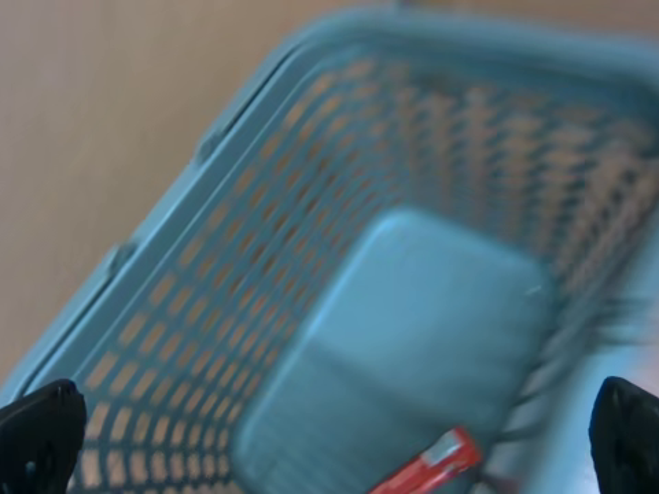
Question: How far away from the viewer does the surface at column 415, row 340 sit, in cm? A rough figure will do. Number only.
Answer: 47

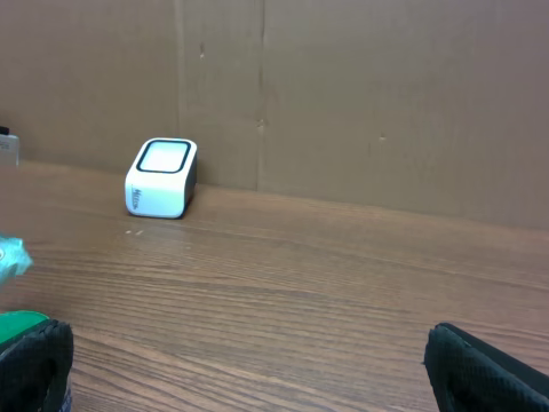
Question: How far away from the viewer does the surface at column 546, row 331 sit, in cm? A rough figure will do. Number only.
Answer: 38

